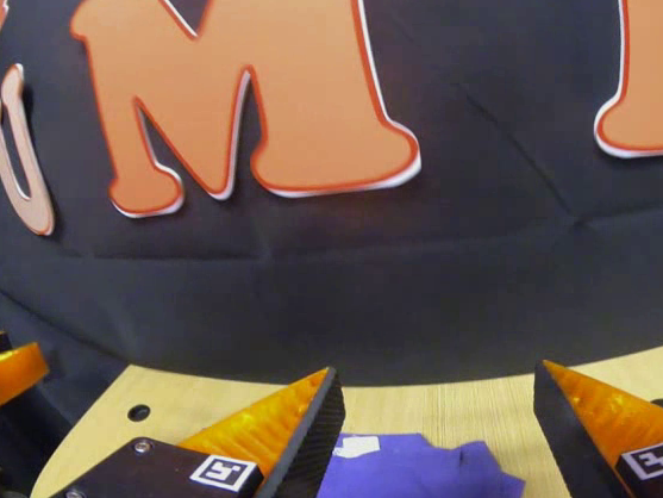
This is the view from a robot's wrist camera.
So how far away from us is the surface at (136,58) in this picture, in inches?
12.3 in

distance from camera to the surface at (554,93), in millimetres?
252 mm

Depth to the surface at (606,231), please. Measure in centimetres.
31.7 cm

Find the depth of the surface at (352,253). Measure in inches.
15.6 in

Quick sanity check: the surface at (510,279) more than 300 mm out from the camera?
yes

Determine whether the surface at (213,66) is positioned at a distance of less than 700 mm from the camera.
yes

